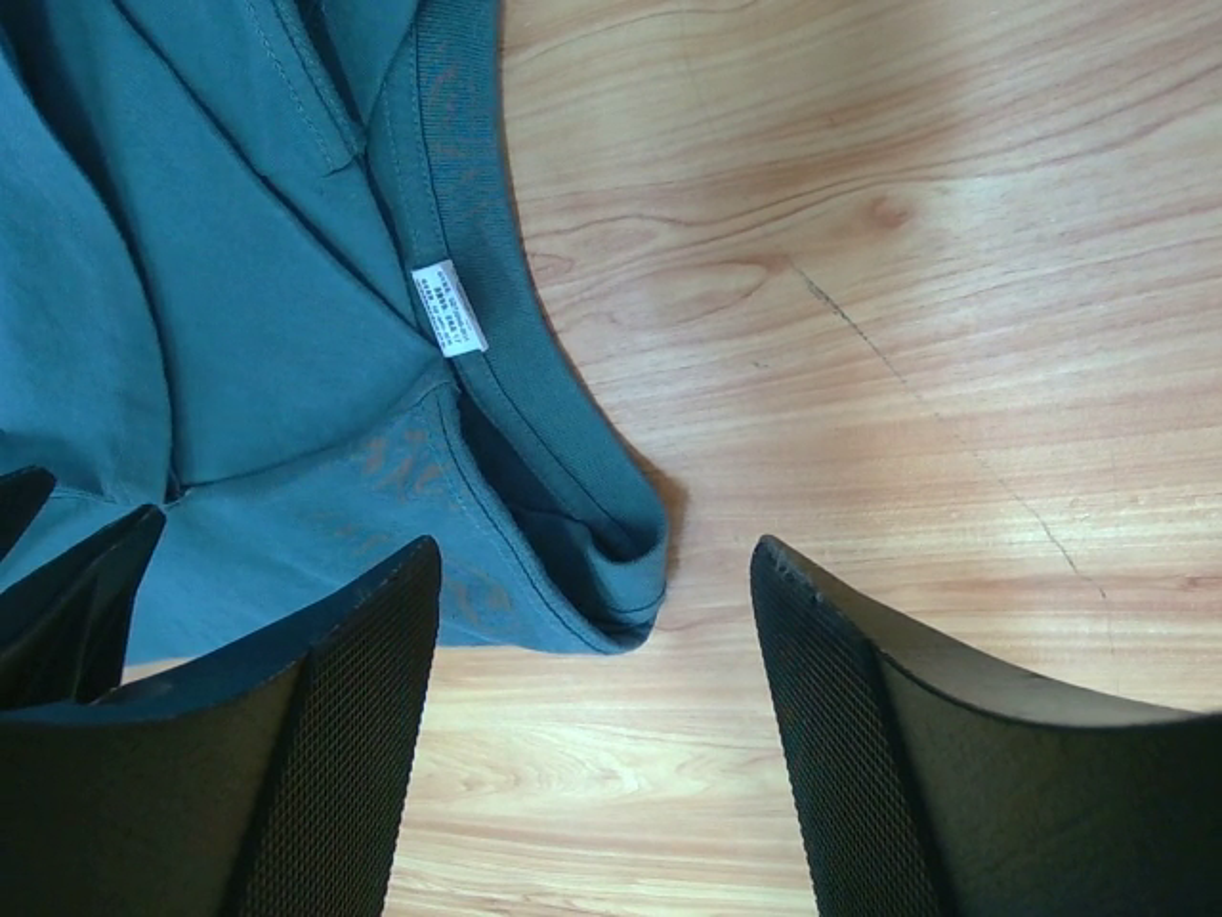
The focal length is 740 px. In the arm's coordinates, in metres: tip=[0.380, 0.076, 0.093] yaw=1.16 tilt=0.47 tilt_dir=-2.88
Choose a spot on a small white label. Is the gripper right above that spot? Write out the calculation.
Small white label: pixel (455, 325)
Going straight down, the gripper lands at: (678, 405)
Error right in the picture ≈ -0.063 m
Error up in the picture ≈ 0.022 m
Picture right, in the arm's axes = (cos(yaw), sin(yaw)) = (cos(1.16), sin(1.16)) = (0.399, 0.917)
Picture up, in the arm's axes = (-sin(yaw), cos(yaw)) = (-0.917, 0.399)
Move = error right × picture right + error up × picture up = -0.063 × (0.399, 0.917) + 0.022 × (-0.917, 0.399) = (-0.045, -0.049) m
Goal = tip + move = (0.380, 0.076) + (-0.045, -0.049) = (0.335, 0.027) m
Distance to move = √((-0.045)² + (-0.049)²) = 0.067 m
Lined up (within 0.02 m)? 0.067 ≥ 0.02, so no
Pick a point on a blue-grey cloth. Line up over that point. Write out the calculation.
Blue-grey cloth: pixel (235, 172)
Going straight down, the gripper lands at: (678, 405)
Error right in the picture ≈ -0.122 m
Error up in the picture ≈ 0.062 m
Picture right, in the arm's axes = (cos(yaw), sin(yaw)) = (cos(1.16), sin(1.16)) = (0.399, 0.917)
Picture up, in the arm's axes = (-sin(yaw), cos(yaw)) = (-0.917, 0.399)
Move = error right × picture right + error up × picture up = -0.122 × (0.399, 0.917) + 0.062 × (-0.917, 0.399) = (-0.106, -0.087) m
Goal = tip + move = (0.380, 0.076) + (-0.106, -0.087) = (0.274, -0.011) m
Distance to move = √((-0.106)² + (-0.087)²) = 0.137 m
Lined up already (within 0.02 m)? 0.137 ≥ 0.02, so no
